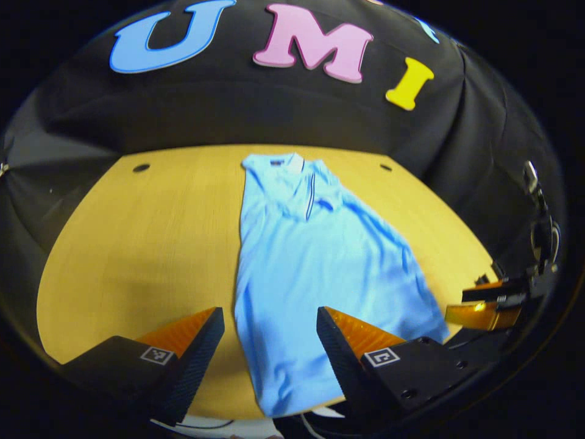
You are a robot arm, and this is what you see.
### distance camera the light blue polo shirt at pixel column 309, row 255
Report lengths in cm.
29 cm

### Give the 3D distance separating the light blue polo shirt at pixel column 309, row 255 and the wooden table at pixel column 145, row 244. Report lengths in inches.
10 in

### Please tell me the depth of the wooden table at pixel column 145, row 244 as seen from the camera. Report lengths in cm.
24 cm

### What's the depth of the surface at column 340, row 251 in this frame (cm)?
30 cm

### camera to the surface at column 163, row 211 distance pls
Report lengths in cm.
31 cm

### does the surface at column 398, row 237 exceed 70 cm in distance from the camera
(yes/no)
no

